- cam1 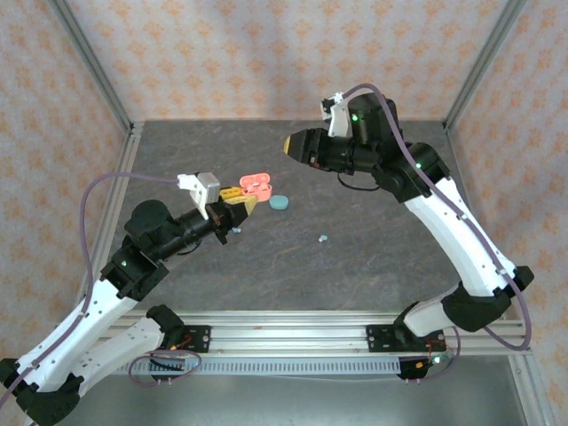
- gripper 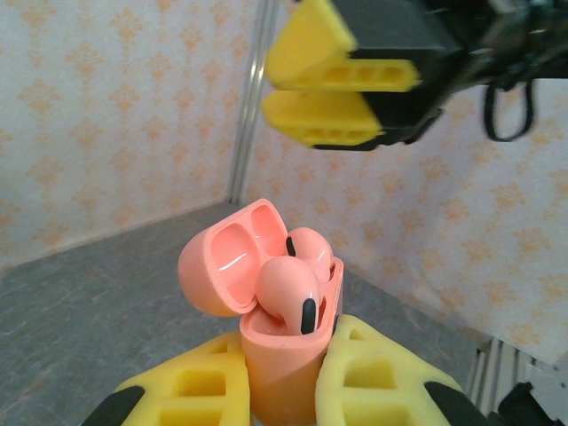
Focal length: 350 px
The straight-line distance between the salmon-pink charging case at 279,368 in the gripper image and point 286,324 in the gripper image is 0.4 inches.
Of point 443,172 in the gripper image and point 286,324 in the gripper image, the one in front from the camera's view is point 286,324 in the gripper image.
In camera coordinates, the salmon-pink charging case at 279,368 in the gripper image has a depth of 2.8 inches.
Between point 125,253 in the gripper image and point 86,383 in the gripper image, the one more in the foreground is point 86,383 in the gripper image.
